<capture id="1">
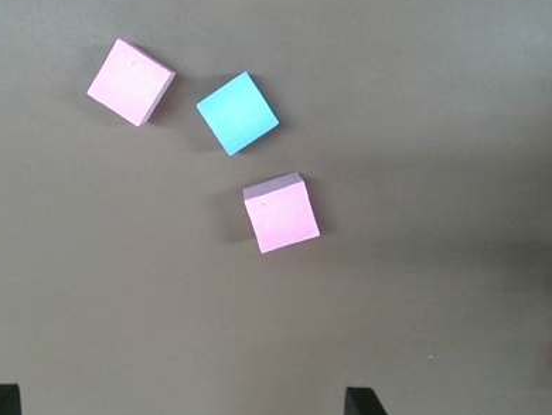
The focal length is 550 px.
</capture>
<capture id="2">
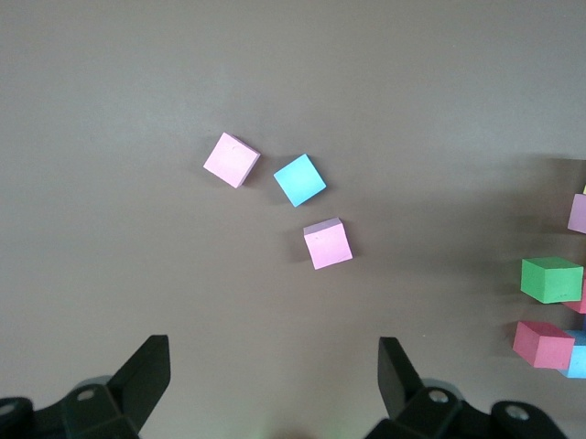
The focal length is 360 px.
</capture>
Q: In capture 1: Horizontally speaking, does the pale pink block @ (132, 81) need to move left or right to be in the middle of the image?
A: right
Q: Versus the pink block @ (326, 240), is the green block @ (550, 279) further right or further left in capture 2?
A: right
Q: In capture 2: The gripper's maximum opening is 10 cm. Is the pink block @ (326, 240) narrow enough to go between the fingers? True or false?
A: true
